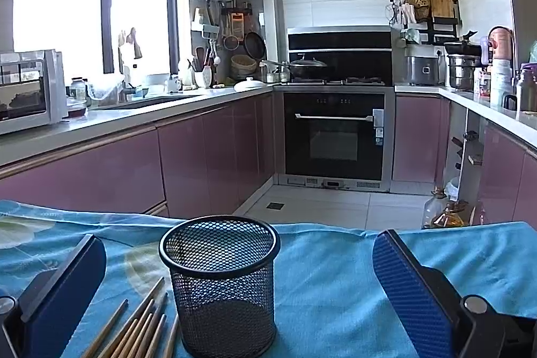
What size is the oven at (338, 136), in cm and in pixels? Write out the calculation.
Real size ≈ 78.4 cm
Opposite edges: (337, 188), (339, 85)
Size in pixels = √((339 − 337)² + (188 − 85)²) = 103 px
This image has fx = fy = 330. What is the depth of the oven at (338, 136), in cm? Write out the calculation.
Depth = focal length × real size ÷ size in pixels = 330 × 78.4 ÷ 103 = 251.2 cm
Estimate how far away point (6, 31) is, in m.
1.116
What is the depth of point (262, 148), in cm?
240.2
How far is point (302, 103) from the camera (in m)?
2.428
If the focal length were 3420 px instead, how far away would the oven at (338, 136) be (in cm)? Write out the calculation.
Depth = focal length × real size ÷ size in pixels = 3420 × 78.4 ÷ 103 = 2603.2 cm
